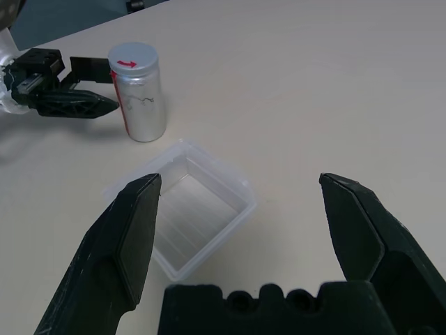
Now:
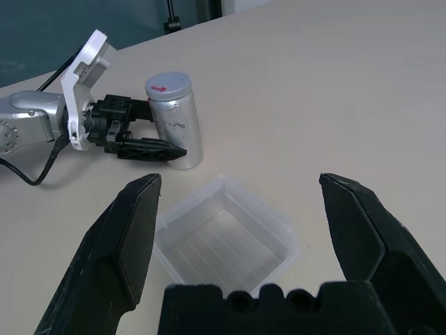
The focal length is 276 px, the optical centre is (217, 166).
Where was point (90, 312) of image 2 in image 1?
on the gripper
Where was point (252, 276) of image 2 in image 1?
[216, 233]
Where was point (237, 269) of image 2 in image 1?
[201, 228]
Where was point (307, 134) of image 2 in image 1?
[271, 98]
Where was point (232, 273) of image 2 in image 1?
[196, 233]
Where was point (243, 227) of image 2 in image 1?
[207, 189]
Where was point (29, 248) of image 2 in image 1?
out of view
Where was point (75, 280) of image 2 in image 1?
on the gripper
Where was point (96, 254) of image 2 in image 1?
on the gripper
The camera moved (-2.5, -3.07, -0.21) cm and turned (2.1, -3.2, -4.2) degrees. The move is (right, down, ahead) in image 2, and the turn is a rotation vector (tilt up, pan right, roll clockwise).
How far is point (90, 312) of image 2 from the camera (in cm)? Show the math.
Same point in image 1: it moves with the camera, so can't triangulate
Depth: about 6.7 cm
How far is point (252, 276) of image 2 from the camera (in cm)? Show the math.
Same point in image 1: (216, 233)
Lens distortion: small
Corrected for the turn = (216, 233) rotated by (-2.1, 3.2, 4.2) degrees = (226, 244)
Parallax in y = 244 - 276 = -32 px
Pixels from centre = 244 - 166 = 78 px
Depth = (focal length * move down - pixels from centre * move ahead) / parallax = (276 * (-3.07) - 78 * (-0.21)) / (-32) = (-847.32 - (-16.38)) / (-32) = -830.94 / (-32) = 26.0 cm
